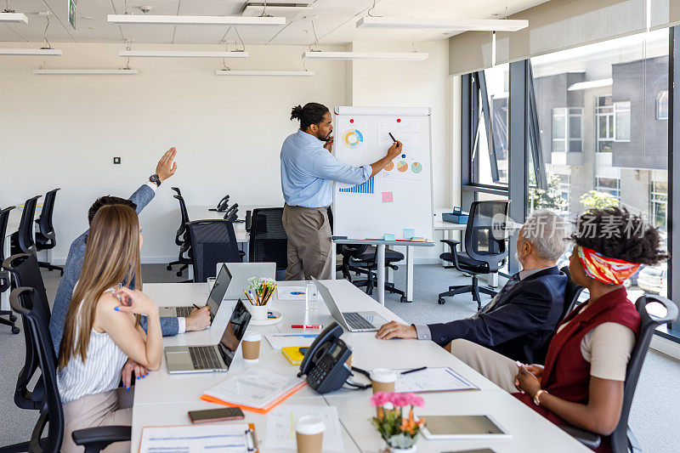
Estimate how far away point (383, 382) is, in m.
1.976
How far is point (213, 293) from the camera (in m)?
3.002
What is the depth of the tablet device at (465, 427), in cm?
184.6
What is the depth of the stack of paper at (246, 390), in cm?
214.6
